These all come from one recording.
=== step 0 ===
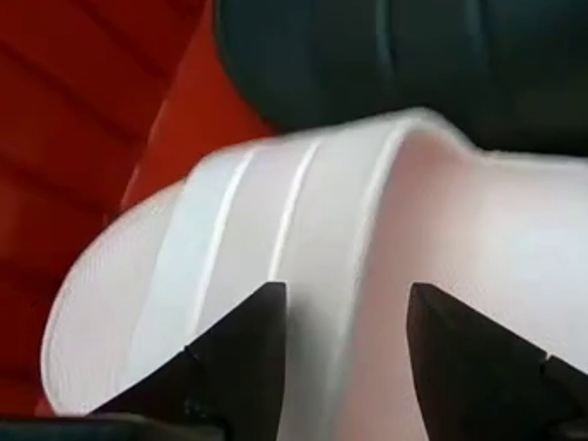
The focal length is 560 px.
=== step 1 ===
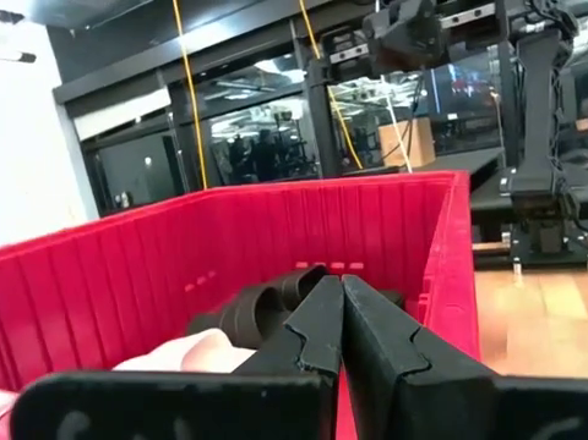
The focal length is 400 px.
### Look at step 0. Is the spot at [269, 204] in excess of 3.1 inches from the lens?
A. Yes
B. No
A.

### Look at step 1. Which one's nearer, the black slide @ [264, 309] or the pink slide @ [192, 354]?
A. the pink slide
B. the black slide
A.

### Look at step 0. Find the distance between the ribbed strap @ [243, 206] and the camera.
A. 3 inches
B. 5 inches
B.

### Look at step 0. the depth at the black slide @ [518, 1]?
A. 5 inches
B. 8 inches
A.

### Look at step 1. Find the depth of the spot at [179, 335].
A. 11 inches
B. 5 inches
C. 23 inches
C.

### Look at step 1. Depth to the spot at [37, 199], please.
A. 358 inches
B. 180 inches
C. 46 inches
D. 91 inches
B.

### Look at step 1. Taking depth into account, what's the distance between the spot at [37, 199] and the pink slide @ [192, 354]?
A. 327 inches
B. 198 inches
B.

